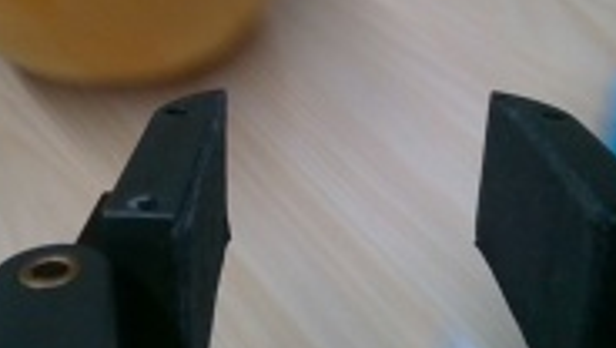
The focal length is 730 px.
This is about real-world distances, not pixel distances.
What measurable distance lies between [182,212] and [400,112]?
0.170m

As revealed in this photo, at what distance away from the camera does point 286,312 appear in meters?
0.195

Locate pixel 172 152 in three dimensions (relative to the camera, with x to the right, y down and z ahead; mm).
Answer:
(-15, -3, 82)

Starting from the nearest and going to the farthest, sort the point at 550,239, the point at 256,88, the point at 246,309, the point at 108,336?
the point at 108,336, the point at 550,239, the point at 246,309, the point at 256,88

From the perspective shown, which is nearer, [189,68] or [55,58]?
[55,58]

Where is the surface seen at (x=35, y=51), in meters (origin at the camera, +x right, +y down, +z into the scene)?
(-0.084, -0.037, 0.218)

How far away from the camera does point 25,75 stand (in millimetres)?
259

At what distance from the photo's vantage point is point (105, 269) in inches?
2.60

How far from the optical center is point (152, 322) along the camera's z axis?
0.073 m

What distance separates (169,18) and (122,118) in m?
0.043

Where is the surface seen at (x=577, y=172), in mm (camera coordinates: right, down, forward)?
(28, 0, 77)

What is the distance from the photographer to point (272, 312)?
0.195 m

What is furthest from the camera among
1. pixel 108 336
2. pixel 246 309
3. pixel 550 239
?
pixel 246 309

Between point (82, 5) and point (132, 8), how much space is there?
0.56 inches

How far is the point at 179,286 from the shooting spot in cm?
7.1

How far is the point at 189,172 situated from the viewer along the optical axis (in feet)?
0.252

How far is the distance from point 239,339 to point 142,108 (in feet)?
0.299

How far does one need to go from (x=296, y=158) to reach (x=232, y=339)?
6.0cm

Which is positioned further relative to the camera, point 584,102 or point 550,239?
point 584,102

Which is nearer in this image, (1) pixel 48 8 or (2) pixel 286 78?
(1) pixel 48 8

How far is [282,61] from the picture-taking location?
0.253 m

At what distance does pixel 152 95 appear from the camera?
0.248 meters

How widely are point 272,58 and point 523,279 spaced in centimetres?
17.8
